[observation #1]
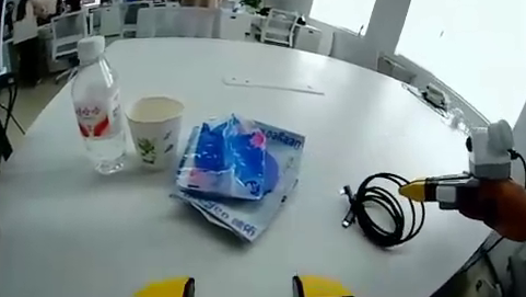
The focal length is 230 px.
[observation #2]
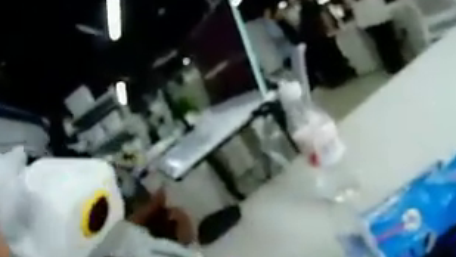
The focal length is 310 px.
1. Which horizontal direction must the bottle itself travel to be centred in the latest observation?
left
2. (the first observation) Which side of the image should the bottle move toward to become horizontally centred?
right
